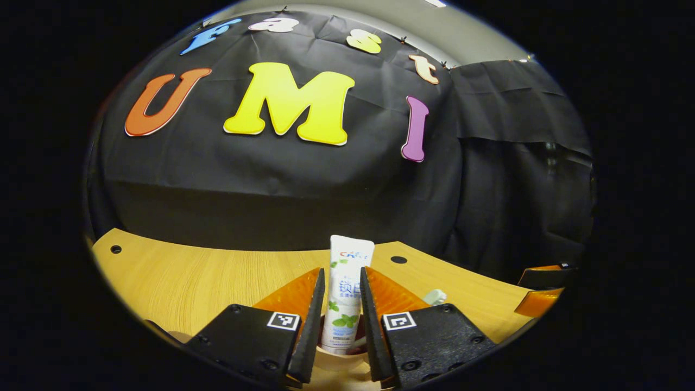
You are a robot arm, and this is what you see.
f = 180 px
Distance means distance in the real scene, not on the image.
The spot at (345, 137) and the spot at (436, 242) sit about 79 cm from each other.
The spot at (348, 192) and the spot at (364, 163) sit about 13 cm from each other.
The spot at (323, 227) and the spot at (249, 152) sit about 33 cm from each other.
From the lens, the spot at (436, 242) is about 86 cm away.
The spot at (249, 152) sits 38 cm from the camera.
